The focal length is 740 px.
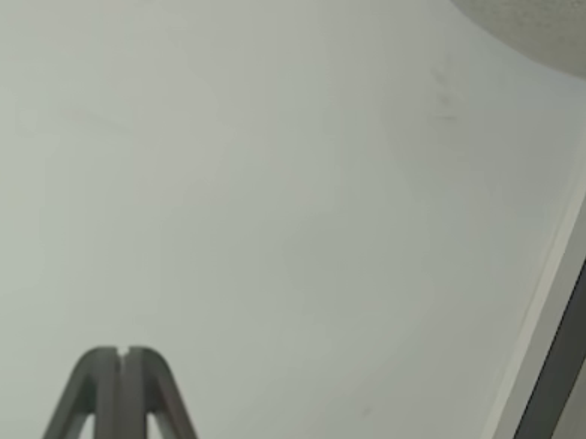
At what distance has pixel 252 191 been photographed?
59.1cm

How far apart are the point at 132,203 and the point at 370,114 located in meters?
0.195

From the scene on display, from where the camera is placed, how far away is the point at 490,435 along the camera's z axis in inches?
28.72

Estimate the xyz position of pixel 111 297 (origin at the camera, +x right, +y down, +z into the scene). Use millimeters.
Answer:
(-150, 63, 587)

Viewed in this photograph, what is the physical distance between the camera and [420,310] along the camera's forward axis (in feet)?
2.182

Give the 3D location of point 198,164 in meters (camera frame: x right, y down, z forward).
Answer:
(-0.075, -0.043, 0.574)

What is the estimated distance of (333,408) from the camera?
67.6cm

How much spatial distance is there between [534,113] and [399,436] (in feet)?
1.004

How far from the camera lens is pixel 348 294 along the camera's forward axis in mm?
643

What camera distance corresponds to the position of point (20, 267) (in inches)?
22.00

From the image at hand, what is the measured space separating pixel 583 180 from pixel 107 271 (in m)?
0.398

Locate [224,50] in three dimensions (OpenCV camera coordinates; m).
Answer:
(-0.053, -0.123, 0.553)

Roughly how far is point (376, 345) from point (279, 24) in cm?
28.6

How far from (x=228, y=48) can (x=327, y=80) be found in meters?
0.079

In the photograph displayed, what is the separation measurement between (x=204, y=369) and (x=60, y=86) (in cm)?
26.8

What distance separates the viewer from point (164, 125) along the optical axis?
1.828ft

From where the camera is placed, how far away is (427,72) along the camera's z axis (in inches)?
23.60

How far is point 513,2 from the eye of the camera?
348 mm
